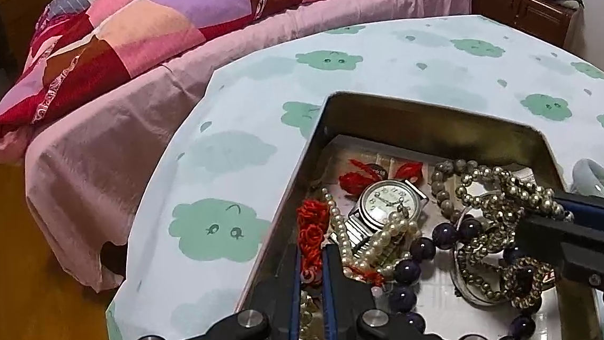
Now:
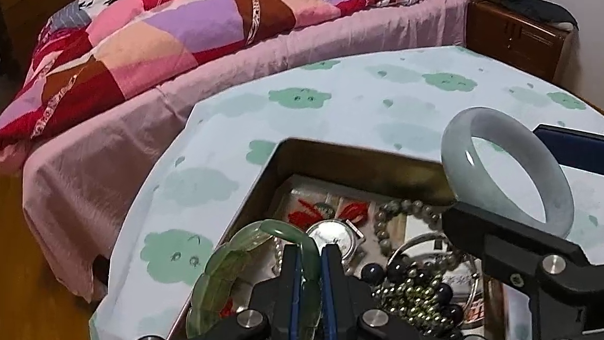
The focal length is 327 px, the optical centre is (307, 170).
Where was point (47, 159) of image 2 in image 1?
[50, 143]
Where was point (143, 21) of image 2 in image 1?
out of view
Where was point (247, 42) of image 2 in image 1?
[255, 16]
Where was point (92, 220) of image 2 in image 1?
[99, 206]
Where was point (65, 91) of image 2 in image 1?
[67, 72]
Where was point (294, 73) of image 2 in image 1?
[320, 37]
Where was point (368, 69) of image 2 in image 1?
[395, 34]
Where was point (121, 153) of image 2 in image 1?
[127, 133]
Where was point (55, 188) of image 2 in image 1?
[60, 174]
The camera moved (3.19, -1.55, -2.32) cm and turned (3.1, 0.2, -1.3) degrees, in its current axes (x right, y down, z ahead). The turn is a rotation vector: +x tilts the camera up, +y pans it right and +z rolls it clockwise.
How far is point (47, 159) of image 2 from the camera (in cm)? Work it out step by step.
Match in image 1: (50, 143)
Lens distortion: too large to triangulate
Depth by eye ≈ 55.5 cm
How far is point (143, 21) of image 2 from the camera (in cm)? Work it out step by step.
Match in image 1: out of view, so can't triangulate
Depth by eye ≈ 73.5 cm
